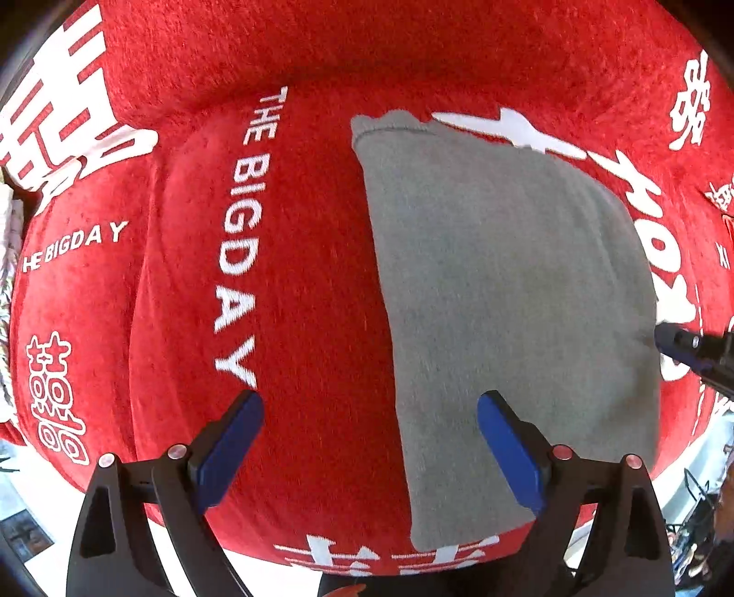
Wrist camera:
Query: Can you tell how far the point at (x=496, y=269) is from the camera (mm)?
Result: ~139 mm
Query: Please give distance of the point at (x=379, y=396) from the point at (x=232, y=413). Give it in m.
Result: ~0.105 m
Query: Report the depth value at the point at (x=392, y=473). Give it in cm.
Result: ~17.2 cm
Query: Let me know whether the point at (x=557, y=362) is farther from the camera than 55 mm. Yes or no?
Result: Yes
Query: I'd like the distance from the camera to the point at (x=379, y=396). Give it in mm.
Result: ~178 mm
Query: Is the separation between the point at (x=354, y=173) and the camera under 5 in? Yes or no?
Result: No
